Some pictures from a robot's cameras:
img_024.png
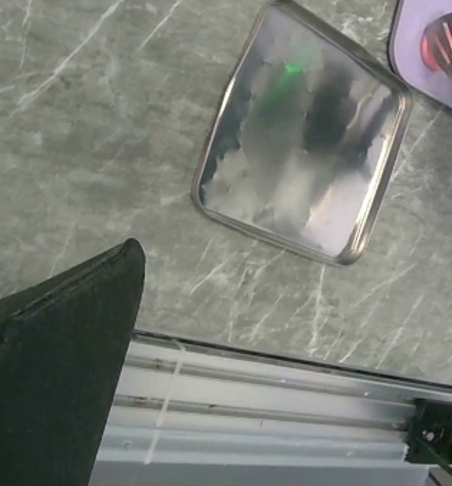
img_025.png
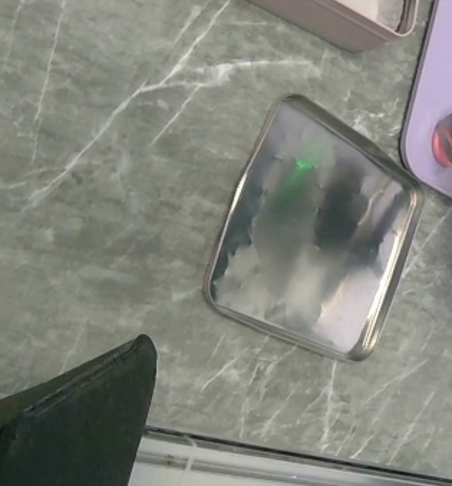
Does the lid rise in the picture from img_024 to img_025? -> no
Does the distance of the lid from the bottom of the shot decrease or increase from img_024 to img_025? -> decrease
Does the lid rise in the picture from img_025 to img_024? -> yes
